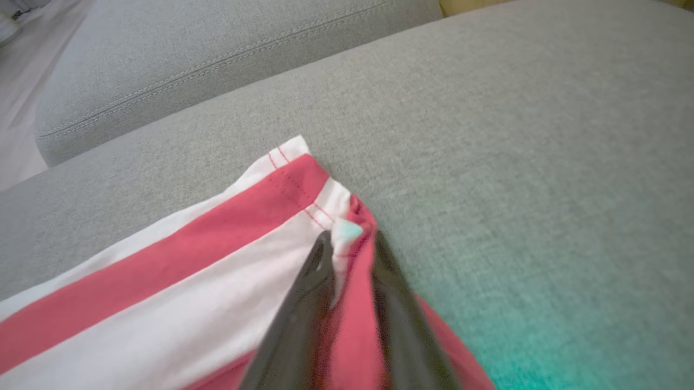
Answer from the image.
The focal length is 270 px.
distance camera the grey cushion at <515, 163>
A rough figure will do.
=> 11 centimeters
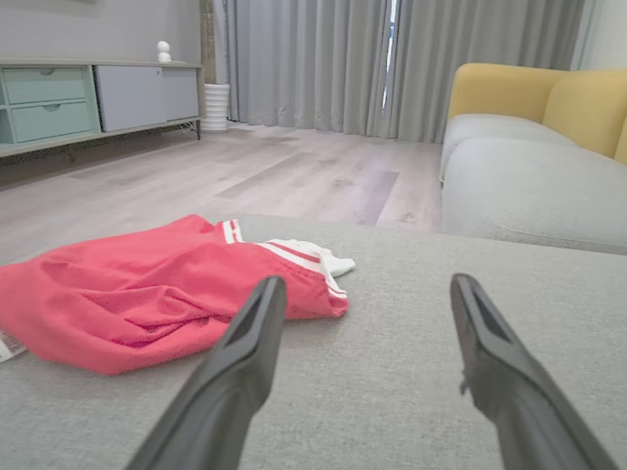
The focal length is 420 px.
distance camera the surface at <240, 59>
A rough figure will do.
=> 390 centimeters
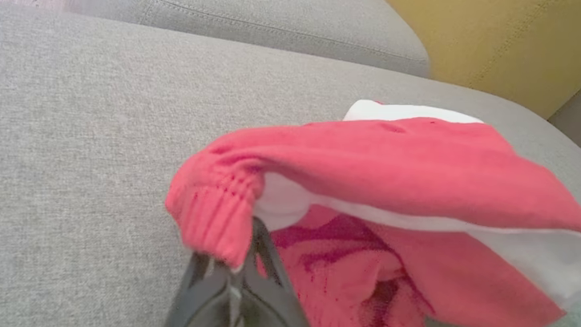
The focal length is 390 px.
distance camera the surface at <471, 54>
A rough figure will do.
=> 76 centimeters
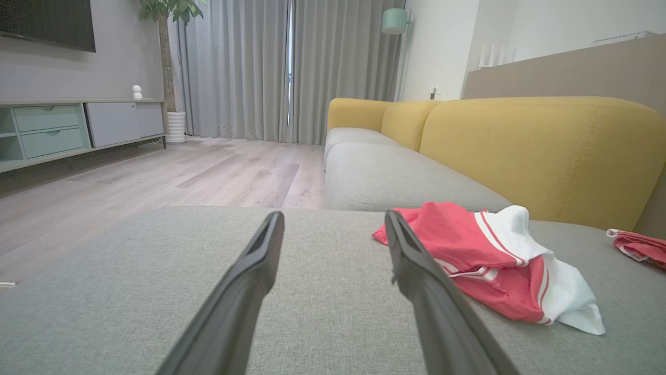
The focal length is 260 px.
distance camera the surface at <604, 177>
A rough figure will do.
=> 64 centimeters
